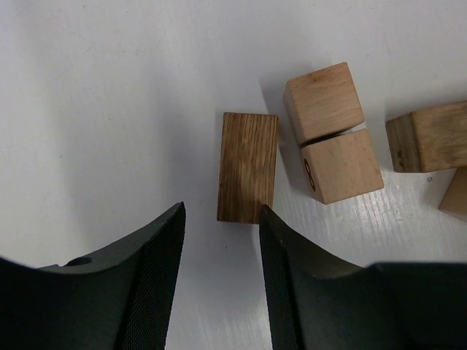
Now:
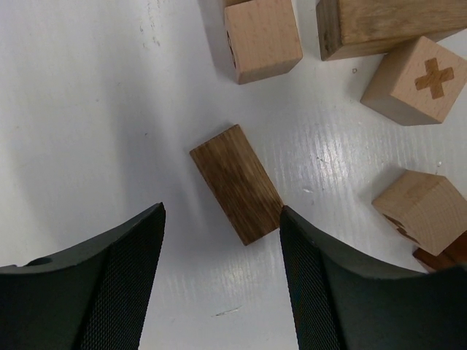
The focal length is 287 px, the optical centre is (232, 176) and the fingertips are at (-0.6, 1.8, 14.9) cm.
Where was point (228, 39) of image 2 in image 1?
[305, 165]
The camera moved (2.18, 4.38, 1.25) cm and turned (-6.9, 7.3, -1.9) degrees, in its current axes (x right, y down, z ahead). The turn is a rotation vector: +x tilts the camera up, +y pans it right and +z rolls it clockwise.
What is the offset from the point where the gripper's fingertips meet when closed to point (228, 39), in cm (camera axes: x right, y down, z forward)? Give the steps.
Match in image 1: (305, 165)
Lens distortion: small
With the camera's turn undone = (305, 165) rotated by (6.9, -7.3, 1.9) degrees = (269, 133)
Shift in y = 133 - 39 = 94 px
Pixels from centre = 133 - 176 = -43 px
Depth = (focal length · move down - pixels from centre · move ahead) / shift = (287 · 4.38 - (-43) · 1.25) / 94 = (1257.06 - (-53.75)) / 94 = 1310.81 / 94 = 13.9 cm
Right of the camera = (x - centre x) · depth / focal length = (228 - 232) · 13.9 / 287 = -0.2 cm
Down from the camera = (y - centre y) · depth / focal length = (39 - 176) · 13.9 / 287 = -6.6 cm
Offset = (right, down, depth) - fingertips = (-0.2, -6.6, 13.9) - (-0.6, 1.8, 14.9) = (0.4, -8.4, -1.0) cm
Between the fingers? no
